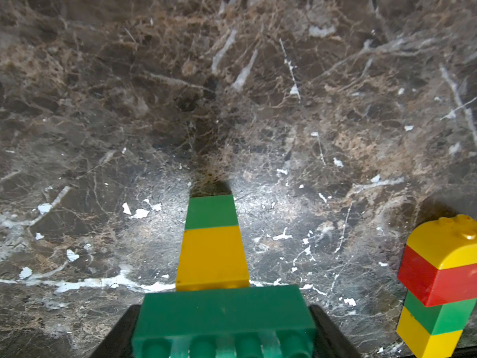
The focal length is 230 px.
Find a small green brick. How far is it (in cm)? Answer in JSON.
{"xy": [212, 211], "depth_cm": 14.6}
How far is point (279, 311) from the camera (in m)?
0.084
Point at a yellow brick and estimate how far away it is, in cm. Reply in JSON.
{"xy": [212, 267], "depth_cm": 10.6}
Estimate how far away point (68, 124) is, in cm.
13.8
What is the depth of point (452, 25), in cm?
14.0
